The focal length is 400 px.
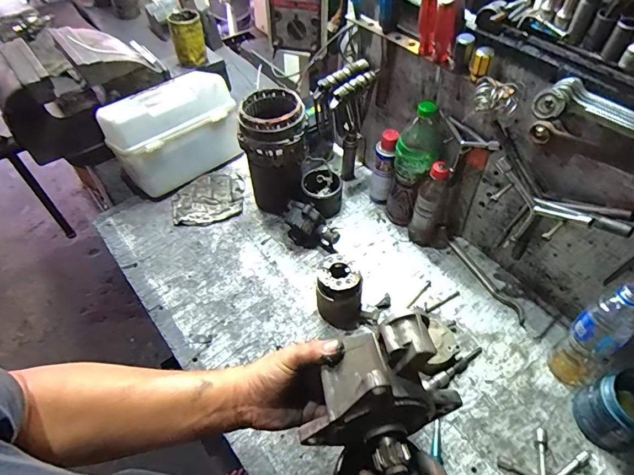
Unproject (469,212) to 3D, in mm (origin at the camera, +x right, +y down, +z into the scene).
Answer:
(298, -48, 784)

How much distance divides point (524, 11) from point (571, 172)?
0.752ft

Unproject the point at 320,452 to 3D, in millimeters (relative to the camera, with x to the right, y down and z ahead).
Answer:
(6, 318, 591)

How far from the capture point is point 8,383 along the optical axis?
0.350 m

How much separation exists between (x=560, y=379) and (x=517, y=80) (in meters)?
0.477

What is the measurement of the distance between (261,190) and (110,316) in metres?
1.188

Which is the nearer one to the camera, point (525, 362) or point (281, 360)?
point (281, 360)

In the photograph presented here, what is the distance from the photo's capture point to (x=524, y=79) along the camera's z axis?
551 millimetres

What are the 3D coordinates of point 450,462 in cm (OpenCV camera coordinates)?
(19.4, 32.8, 58.3)

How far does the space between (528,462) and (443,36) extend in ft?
2.045

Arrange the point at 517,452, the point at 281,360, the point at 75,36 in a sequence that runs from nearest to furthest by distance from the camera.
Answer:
the point at 281,360 → the point at 517,452 → the point at 75,36

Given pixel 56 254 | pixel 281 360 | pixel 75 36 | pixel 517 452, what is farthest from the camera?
pixel 56 254

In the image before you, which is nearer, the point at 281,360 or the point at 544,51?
the point at 281,360

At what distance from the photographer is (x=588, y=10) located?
0.457 m

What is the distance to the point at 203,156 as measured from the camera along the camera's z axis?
0.928m

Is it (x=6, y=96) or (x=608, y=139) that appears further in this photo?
(x=6, y=96)

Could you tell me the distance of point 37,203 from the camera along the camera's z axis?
1.924m

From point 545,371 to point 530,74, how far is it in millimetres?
468

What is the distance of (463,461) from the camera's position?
0.584m

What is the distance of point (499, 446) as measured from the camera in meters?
0.597

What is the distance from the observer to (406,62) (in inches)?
28.61

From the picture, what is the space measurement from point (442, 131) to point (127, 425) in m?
0.654

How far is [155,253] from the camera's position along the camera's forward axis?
816 mm
